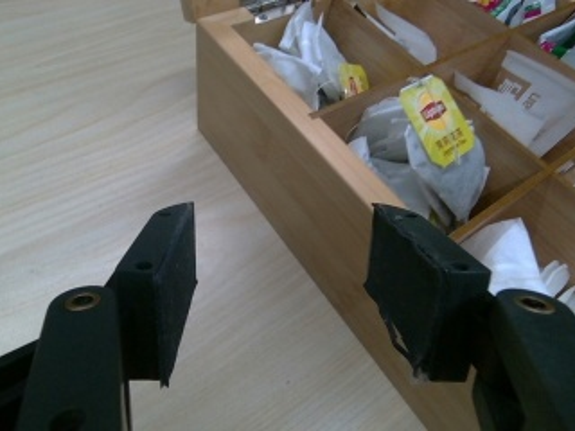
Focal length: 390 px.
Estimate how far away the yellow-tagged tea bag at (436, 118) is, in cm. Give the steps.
Actual span ≈ 3.3 cm
Edge pixels: (417, 81), (457, 157)
Apparent span = √((457 - 417)² + (157 - 81)²) = 86 px
Distance = focal length · actual span / apparent span = 390 · 3.3 / 86 = 15.0 cm
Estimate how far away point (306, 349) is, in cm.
18.4
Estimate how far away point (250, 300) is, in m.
0.194
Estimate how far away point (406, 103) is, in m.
0.143
